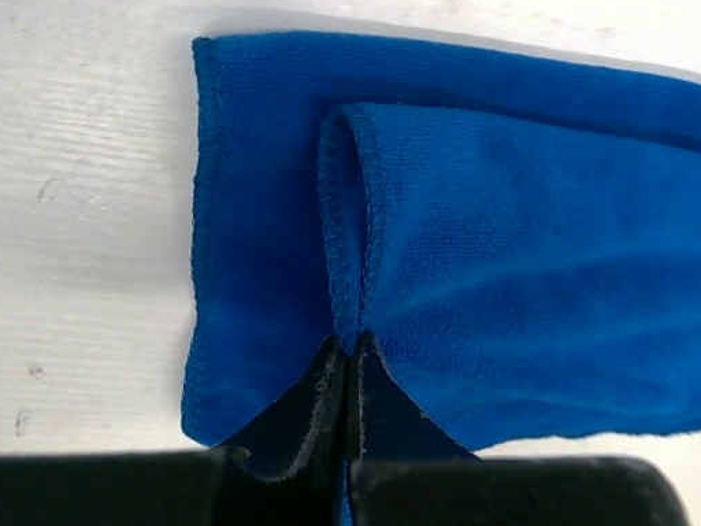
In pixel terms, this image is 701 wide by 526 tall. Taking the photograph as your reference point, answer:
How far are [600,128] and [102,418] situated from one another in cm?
19.0

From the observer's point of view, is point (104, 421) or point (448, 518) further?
point (104, 421)

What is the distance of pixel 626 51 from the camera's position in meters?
0.15

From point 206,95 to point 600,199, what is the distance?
120 mm

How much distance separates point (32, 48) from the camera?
13.0 centimetres

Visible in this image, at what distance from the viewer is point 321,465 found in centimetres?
6.6

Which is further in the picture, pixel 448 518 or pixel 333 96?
pixel 333 96

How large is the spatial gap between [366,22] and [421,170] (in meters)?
0.04

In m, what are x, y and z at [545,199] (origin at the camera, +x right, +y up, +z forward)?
(0.059, 0.019, 0.157)

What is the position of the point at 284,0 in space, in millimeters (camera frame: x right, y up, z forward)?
(-17, 66, 133)

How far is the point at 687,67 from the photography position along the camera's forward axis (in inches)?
6.28

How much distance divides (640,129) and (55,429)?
21.7 cm

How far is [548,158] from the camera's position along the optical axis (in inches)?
6.05

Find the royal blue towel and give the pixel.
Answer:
[553, 274]

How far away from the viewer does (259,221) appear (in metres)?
0.15

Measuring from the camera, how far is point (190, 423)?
0.610 ft

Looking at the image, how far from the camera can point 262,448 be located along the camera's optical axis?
76mm

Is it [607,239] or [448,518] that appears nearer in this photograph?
[448,518]
